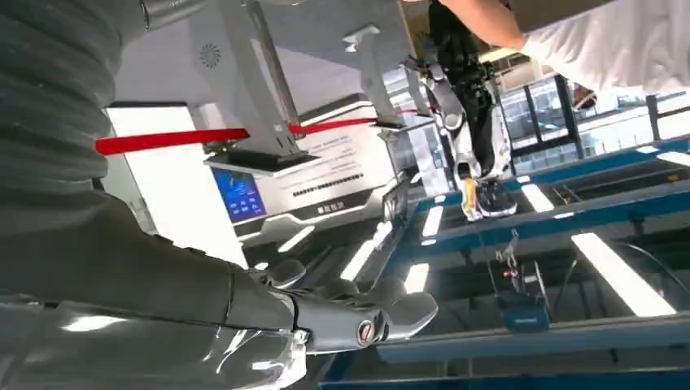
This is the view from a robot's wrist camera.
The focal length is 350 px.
Q1. Work out whether the spot at pixel (491, 145) or the spot at pixel (117, 168) is the more distant one. Reply in plain English.
A1. The spot at pixel (117, 168), I'd say.

Q2. Now find how far the spot at pixel (382, 103) is from the spot at pixel (491, 145). Reply in plain English.
A2. Estimated: 1.70 m.

Q3. Distance of the spot at pixel (220, 114) relative to the spot at pixel (229, 89)? Reply in plain English.
A3. ~3.01 m

Q4. how about the spot at pixel (459, 149), is it farther than 1.1 m from the camera
A4. Yes

Q5. Between the spot at pixel (533, 279) and the spot at pixel (459, 149), what's the distance? Reply in plain English.
A5. Somewhere around 1.00 m.

